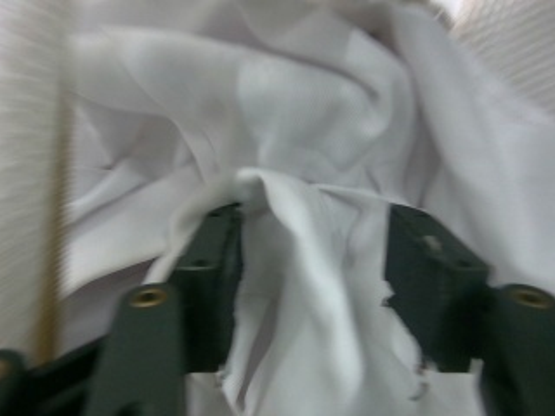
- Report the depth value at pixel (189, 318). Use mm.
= 77
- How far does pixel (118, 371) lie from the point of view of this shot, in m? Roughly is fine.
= 0.05
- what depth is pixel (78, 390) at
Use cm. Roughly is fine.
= 6
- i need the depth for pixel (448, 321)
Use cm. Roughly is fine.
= 7
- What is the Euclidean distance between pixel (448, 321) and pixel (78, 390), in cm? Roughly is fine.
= 7
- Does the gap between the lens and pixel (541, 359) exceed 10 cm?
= No
